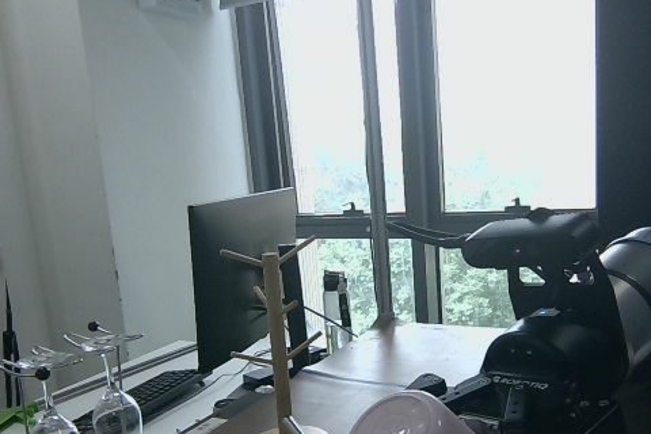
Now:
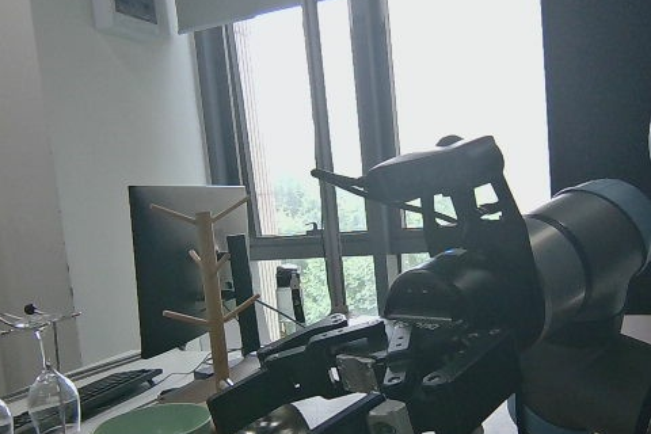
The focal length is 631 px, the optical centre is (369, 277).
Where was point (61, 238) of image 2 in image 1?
[106, 220]
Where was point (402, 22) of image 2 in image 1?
[448, 0]
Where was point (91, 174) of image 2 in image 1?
[135, 156]
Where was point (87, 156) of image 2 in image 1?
[131, 138]
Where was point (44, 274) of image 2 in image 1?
[89, 255]
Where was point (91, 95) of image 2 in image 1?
[134, 76]
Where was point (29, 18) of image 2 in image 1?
[74, 0]
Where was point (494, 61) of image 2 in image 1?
[542, 44]
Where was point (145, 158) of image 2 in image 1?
[187, 137]
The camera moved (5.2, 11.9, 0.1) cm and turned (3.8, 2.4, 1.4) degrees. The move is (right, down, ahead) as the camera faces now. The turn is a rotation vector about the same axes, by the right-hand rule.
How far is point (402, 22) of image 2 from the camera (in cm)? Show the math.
In image 1: (448, 0)
Lens distortion: small
Corrected for the turn = (448, 0) rotated by (-3.8, -2.4, -1.4) degrees = (413, 48)
Parallax in y = 48 − 22 = 26 px
Pixels from centre = 48 − 277 = -229 px
Depth = (focal length × move down − pixels from centre × move ahead) / parallax = (631 × 11.9 − (-229) × 0.1) / 26 = (7508.9 − (-22.9)) / 26 = 7531.8 / 26 = 289.7 cm
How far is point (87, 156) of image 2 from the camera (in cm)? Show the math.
In image 1: (131, 138)
Lens distortion: small
Corrected for the turn = (131, 138) rotated by (-3.8, -2.4, -1.4) degrees = (101, 186)
Parallax in y = 186 − 156 = 30 px
Pixels from centre = 186 − 277 = -91 px
Depth = (focal length × move down − pixels from centre × move ahead) / parallax = (631 × 11.9 − (-91) × 0.1) / 30 = (7508.9 − (-9.1)) / 30 = 7518 / 30 = 250.6 cm
